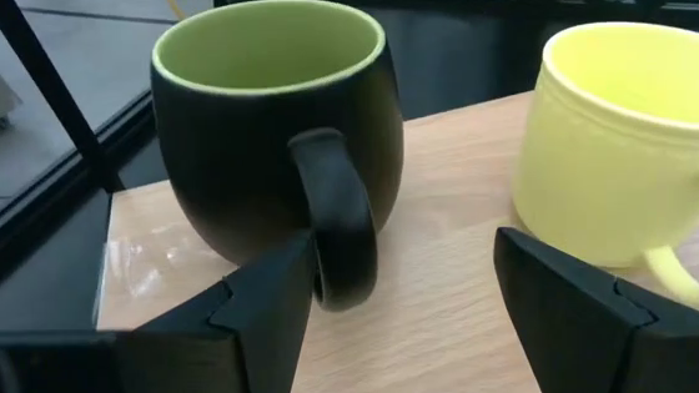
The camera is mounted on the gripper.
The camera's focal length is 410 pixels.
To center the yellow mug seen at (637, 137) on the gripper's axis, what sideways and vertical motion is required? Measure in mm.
right: 85 millimetres and up: 20 millimetres

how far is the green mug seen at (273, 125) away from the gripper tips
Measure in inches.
around 2.2 inches

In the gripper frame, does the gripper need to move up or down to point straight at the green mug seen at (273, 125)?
up

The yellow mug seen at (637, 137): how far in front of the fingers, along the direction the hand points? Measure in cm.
around 4.4 centimetres

